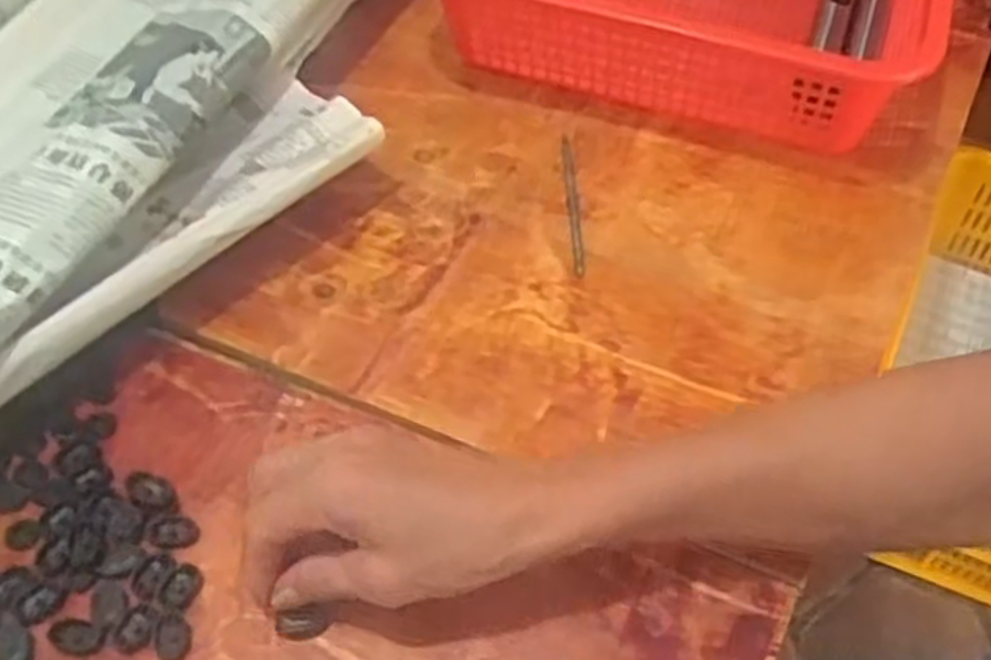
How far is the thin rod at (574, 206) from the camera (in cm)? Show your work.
Edges: (565, 134), (581, 277)
Actual span ~ 8.7 cm
Span in pixels = sqrt((581 - 565)**2 + (277 - 134)**2) = 144 px
Focal length ~ 980 px
Distance from the camera = focal length * actual span / span in pixels = 980 * 8.7 / 144 = 59.2 cm
